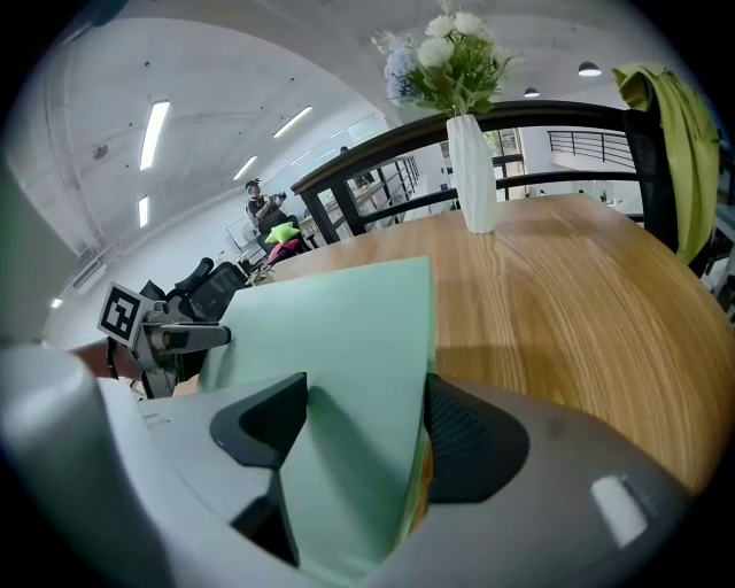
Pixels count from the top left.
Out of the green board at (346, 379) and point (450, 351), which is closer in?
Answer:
The green board at (346, 379).
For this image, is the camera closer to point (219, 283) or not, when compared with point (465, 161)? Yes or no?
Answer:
No.
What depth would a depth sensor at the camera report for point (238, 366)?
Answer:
12.6cm.
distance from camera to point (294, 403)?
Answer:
7.4cm.
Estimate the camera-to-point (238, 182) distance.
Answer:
475.0cm.
